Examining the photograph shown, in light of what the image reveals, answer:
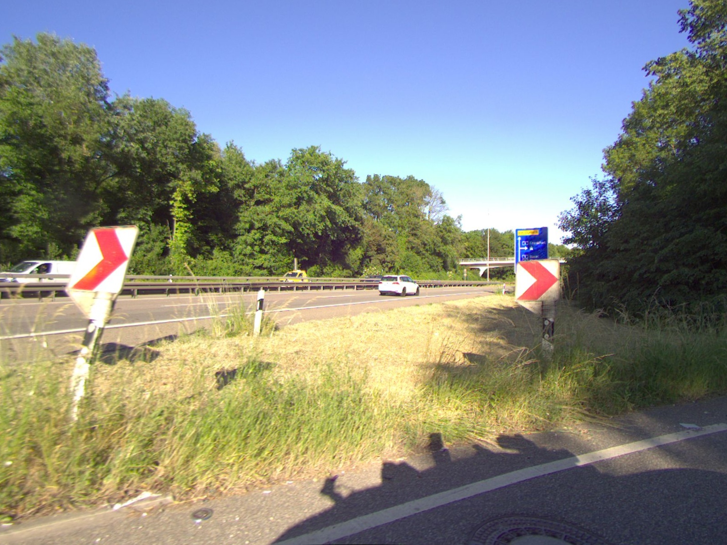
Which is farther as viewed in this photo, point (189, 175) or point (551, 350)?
point (189, 175)

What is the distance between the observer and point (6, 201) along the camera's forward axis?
3967 cm

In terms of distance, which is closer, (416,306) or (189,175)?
(416,306)

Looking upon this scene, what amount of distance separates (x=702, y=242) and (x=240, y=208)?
4965cm

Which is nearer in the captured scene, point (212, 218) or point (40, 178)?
point (40, 178)

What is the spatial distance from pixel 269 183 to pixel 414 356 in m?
51.0

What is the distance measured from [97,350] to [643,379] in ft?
25.2

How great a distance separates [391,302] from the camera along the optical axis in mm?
21280

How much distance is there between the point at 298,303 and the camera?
1866 cm

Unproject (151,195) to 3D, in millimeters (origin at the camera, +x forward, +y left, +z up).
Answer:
(50301, 23939, 8259)

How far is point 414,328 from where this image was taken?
12.7m

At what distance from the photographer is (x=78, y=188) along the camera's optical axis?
157ft

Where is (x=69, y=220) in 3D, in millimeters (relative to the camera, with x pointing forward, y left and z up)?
(44516, 29407, 5044)

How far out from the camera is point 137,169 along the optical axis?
1776 inches

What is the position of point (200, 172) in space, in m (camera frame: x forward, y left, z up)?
(47.49, 17.40, 10.16)

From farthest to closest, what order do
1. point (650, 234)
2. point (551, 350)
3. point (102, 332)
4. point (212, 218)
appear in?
point (212, 218)
point (650, 234)
point (102, 332)
point (551, 350)

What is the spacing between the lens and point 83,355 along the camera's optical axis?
6638 millimetres

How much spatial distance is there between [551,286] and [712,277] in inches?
570

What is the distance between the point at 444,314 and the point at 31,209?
3948cm

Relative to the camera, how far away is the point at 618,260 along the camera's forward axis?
63.0 ft

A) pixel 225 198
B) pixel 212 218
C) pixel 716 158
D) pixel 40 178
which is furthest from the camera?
pixel 225 198

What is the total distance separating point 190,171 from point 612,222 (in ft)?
124

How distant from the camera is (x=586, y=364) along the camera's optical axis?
5182 mm
